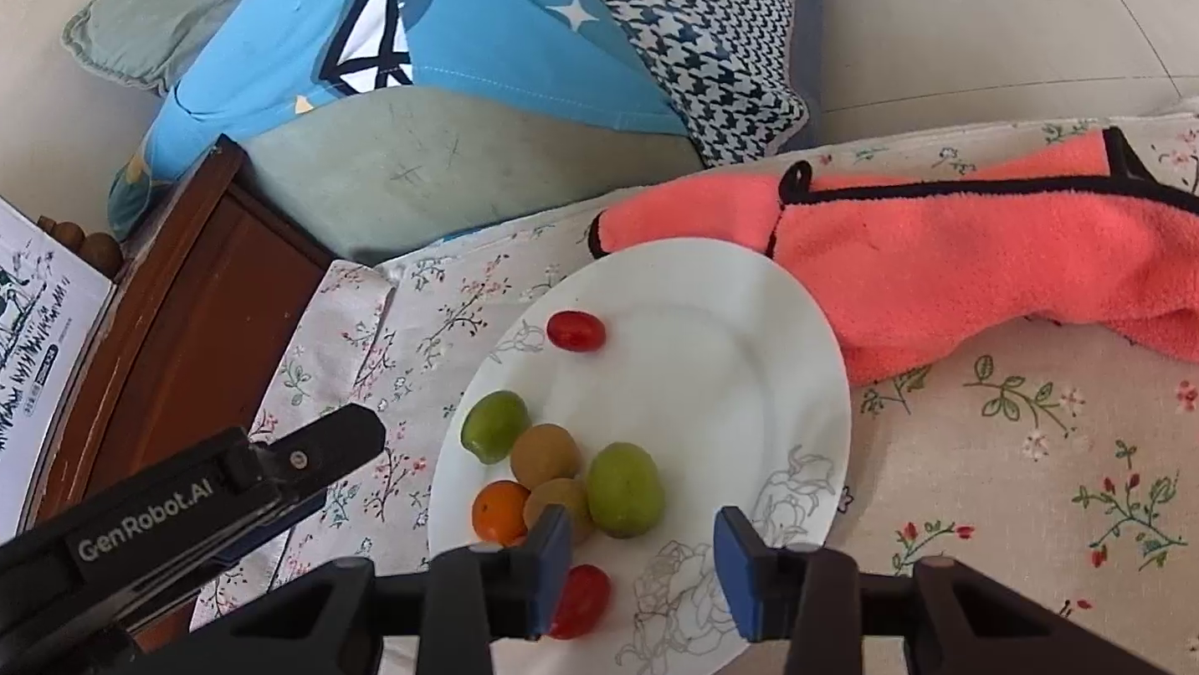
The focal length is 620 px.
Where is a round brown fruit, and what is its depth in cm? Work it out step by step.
Location: (545, 455)
Edges: (510, 465), (576, 444)
Size in pixels = √((576 − 510)² + (465 − 444)²) = 69 px
True size ≈ 2.9 cm
Depth = focal length × true size / size in pixels = 620 × 2.9 / 69 = 26.1 cm
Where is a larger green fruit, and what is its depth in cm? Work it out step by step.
Location: (624, 485)
Edges: (617, 442), (632, 536)
Size in pixels = √((632 − 617)² + (536 − 442)²) = 95 px
True size ≈ 3.6 cm
Depth = focal length × true size / size in pixels = 620 × 3.6 / 95 = 23.5 cm
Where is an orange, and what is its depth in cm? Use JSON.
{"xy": [499, 507], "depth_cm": 25.1}
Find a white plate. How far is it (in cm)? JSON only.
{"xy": [717, 368], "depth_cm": 25.2}
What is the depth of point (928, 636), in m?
0.069
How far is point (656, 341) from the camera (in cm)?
27.7
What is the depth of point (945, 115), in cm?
68.1
